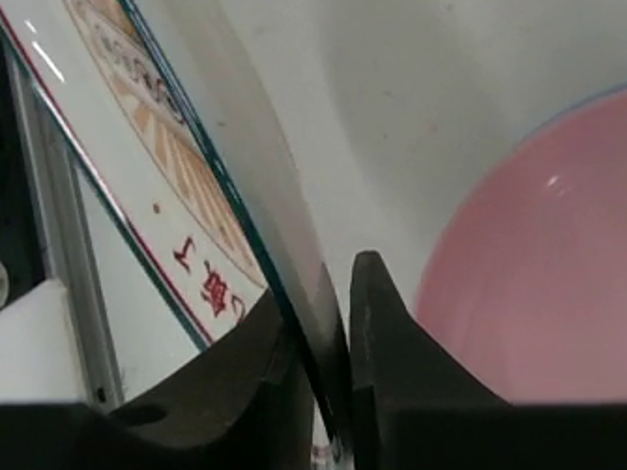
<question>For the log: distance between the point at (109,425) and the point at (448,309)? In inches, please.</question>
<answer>Straight line: 9.6 inches.</answer>
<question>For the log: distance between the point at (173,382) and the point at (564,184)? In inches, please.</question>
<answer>Straight line: 7.7 inches.</answer>
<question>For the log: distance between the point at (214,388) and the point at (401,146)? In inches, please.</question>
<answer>Straight line: 9.4 inches.</answer>
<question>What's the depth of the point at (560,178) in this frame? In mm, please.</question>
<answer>It's 250 millimetres away.</answer>
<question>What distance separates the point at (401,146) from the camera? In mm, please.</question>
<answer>Its depth is about 311 millimetres.</answer>
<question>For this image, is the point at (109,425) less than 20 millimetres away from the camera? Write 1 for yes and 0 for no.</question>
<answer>0</answer>
